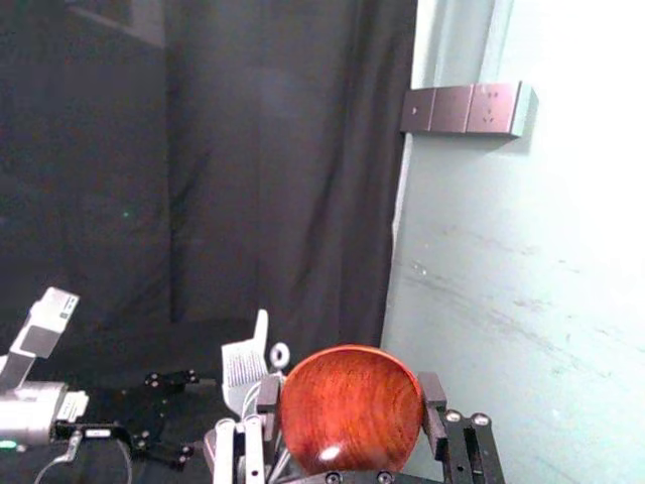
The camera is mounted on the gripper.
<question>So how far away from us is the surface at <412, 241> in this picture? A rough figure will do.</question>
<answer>90 cm</answer>
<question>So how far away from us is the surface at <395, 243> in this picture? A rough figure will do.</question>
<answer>94 cm</answer>
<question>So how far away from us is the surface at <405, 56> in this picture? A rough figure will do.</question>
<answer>84 cm</answer>
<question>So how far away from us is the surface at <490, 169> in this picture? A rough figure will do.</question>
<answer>74 cm</answer>
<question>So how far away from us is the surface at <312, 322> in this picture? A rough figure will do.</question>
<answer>97 cm</answer>
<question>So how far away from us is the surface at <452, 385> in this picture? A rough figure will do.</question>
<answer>82 cm</answer>
